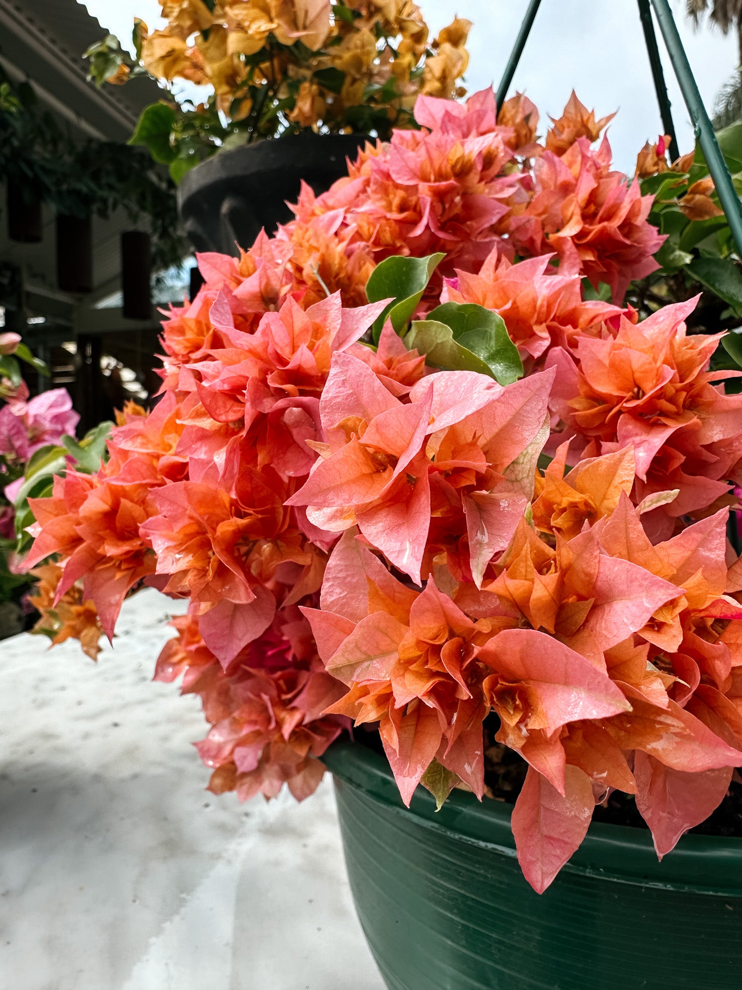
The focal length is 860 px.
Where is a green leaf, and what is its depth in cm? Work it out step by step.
Location: (483, 338)
Edges: (443, 303), (521, 375)
Apparent size = √((521 - 443)² + (375 - 303)²) = 106 px
Real size ≈ 4.7 cm
Depth = focal length × real size / apparent size = 860 × 4.7 / 106 = 38.1 cm
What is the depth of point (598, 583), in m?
0.29
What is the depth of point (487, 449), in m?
0.31
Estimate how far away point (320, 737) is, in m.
0.49
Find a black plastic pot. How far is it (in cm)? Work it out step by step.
Location: (257, 186)
Edges: (184, 222), (362, 135)
Apparent size = √((362 - 184)² + (222 - 135)²) = 198 px
Real size ≈ 18.2 cm
Depth = focal length × real size / apparent size = 860 × 18.2 / 198 = 79.1 cm
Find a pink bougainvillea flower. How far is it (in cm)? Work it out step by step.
Location: (403, 664)
Edges: (337, 544), (480, 795)
Apparent size = √((480 - 337)² + (795 - 544)²) = 289 px
Real size ≈ 10.1 cm
Depth = focal length × real size / apparent size = 860 × 10.1 / 289 = 30.1 cm
